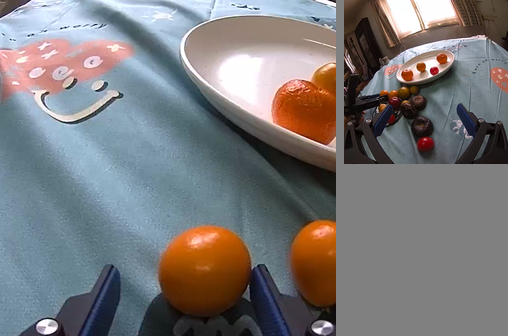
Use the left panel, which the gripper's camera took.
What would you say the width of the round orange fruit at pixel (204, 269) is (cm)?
Roughly 3.7 cm.

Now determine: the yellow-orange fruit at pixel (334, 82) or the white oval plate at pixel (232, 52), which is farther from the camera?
That would be the white oval plate.

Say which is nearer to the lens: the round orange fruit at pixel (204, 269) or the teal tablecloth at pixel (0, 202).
The round orange fruit is nearer the lens.

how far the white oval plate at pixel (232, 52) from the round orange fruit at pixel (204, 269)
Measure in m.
Approximately 0.233 m.

